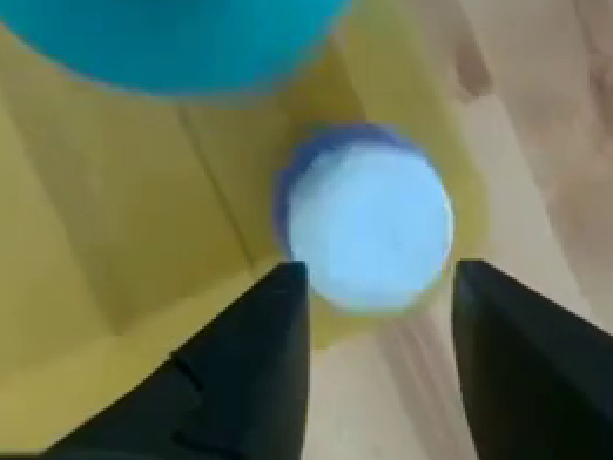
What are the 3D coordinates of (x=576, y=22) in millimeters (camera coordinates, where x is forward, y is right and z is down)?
(217, 79, -61)

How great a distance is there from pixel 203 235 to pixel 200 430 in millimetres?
163

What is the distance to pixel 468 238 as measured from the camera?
0.227 m

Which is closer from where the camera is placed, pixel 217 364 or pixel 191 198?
pixel 217 364

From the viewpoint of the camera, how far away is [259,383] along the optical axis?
0.071 m

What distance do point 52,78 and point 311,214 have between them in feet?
0.412

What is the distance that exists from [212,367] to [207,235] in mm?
152

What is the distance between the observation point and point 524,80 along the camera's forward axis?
0.220m

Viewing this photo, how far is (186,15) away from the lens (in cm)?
8.6

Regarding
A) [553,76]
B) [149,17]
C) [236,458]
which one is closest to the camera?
[236,458]

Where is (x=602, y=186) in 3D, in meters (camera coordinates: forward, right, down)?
(0.225, 0.088, -0.013)

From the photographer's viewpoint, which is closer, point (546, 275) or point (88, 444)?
point (88, 444)

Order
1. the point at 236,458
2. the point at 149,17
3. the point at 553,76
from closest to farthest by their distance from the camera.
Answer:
the point at 236,458
the point at 149,17
the point at 553,76

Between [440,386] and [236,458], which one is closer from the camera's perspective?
[236,458]

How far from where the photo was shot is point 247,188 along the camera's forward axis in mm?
223

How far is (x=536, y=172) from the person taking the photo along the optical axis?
8.82 inches

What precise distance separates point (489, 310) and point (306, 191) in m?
0.043

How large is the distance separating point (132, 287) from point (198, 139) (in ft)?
0.155

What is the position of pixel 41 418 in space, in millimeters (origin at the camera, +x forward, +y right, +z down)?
(231, -78, 55)

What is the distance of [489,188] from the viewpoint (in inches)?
8.84

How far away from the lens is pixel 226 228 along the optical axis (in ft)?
0.735

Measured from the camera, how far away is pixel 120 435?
6.3 cm

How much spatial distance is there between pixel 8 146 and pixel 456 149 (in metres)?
0.129
